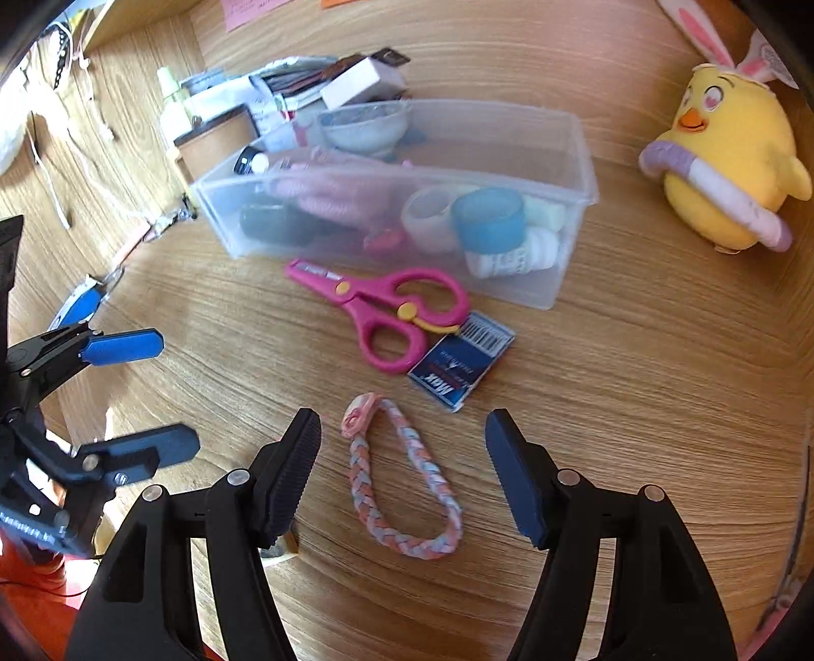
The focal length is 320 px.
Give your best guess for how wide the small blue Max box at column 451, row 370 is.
Roughly 1.1 inches.

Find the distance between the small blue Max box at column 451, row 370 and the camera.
The small blue Max box at column 451, row 370 sits about 5.5 inches away.

